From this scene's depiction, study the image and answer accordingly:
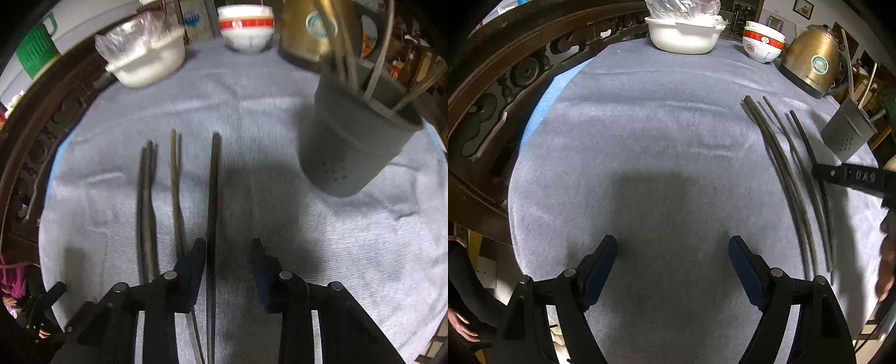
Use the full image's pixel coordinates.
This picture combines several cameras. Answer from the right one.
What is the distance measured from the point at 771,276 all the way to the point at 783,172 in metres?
0.129

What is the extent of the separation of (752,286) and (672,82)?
0.824 ft

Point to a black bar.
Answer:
[851,176]

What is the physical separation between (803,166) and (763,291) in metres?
0.175

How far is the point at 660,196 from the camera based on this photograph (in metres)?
0.135

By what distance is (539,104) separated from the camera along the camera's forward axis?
18.5 centimetres

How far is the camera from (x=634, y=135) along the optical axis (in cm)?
16.0

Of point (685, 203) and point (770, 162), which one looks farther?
point (770, 162)

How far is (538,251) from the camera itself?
0.106 metres

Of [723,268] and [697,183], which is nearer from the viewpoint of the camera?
[723,268]

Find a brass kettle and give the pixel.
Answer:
(812, 60)

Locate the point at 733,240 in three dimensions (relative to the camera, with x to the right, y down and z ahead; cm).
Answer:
(4.1, 3.2, 10.5)

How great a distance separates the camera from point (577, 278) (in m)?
0.067

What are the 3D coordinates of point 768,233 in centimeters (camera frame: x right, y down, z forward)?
(8.3, 3.5, 12.8)

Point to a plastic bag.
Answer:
[686,8]

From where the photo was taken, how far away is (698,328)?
0.306ft

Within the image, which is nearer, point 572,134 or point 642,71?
point 572,134

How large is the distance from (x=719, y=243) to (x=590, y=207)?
0.105 metres

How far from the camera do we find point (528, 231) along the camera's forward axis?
4.35 inches

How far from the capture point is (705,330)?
3.65 inches
